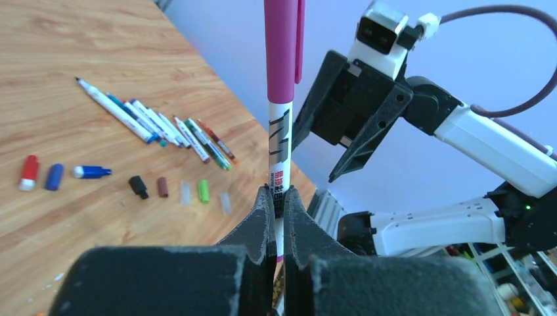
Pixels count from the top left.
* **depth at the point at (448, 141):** 15 in
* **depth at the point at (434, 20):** 11 in
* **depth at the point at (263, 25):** 30 in
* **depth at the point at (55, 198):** 12 in
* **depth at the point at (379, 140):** 12 in
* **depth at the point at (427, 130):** 15 in
